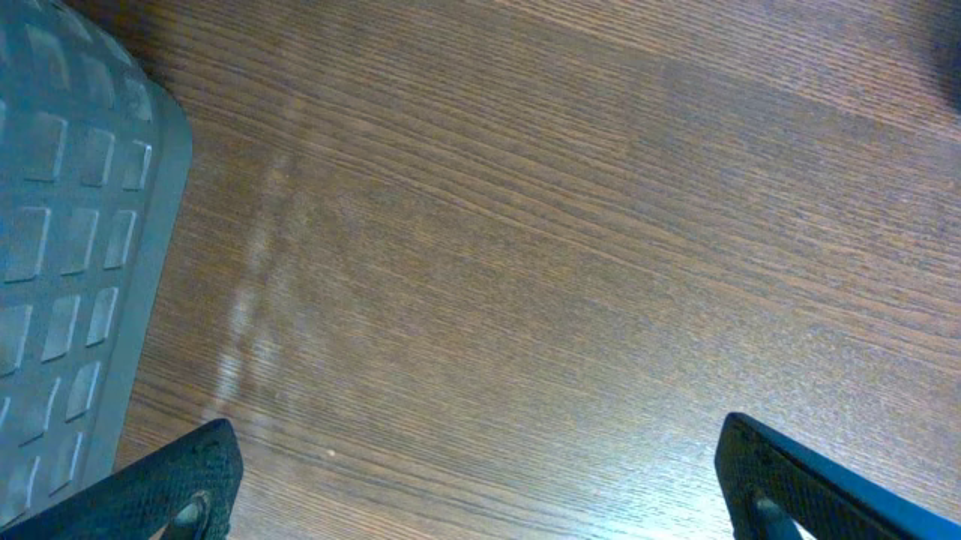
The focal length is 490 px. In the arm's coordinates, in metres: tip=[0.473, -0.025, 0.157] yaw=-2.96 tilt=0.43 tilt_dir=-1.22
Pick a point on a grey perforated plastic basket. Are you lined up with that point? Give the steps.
Grey perforated plastic basket: pixel (95, 129)
Spot straight below the gripper: (502, 324)
Error right in the picture ~ -0.153 m
Error up in the picture ~ 0.082 m
Picture right, in the arm's axes = (cos(yaw), sin(yaw)) = (cos(-2.96), sin(-2.96)) = (-0.984, -0.181)
Picture up, in the arm's axes = (-sin(yaw), cos(yaw)) = (0.181, -0.984)
Move = error right * picture right + error up * picture up = -0.153 * (-0.984, -0.181) + 0.082 * (0.181, -0.984) = (0.165, -0.053) m
New position = tip + move = (0.473, -0.025) + (0.165, -0.053) = (0.638, -0.078) m
Distance to move = sqrt(0.165**2 + (-0.053)**2) = 0.173 m
Lined up (within 0.02 m)? 0.173 >= 0.02, so no
